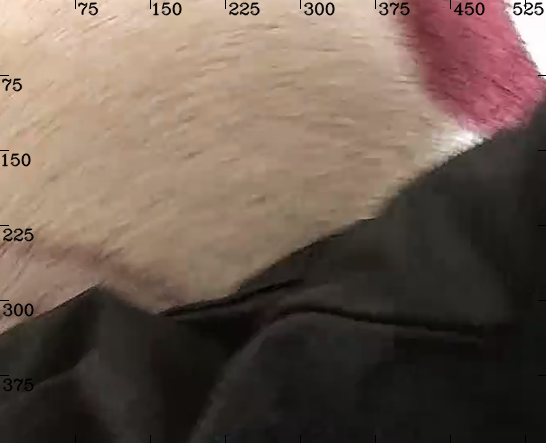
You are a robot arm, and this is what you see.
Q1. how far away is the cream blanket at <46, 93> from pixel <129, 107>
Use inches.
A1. 1.0 inches

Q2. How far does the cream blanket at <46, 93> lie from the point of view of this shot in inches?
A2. 4.8 inches

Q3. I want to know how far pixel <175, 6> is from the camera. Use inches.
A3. 5.2 inches

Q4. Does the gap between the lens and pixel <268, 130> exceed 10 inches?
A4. nope

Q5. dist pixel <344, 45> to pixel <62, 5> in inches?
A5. 3.4 inches

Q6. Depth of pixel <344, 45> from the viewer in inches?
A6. 5.5 inches

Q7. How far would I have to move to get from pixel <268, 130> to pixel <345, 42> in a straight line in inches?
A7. 1.4 inches

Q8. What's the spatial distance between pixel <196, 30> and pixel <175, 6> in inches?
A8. 0.4 inches

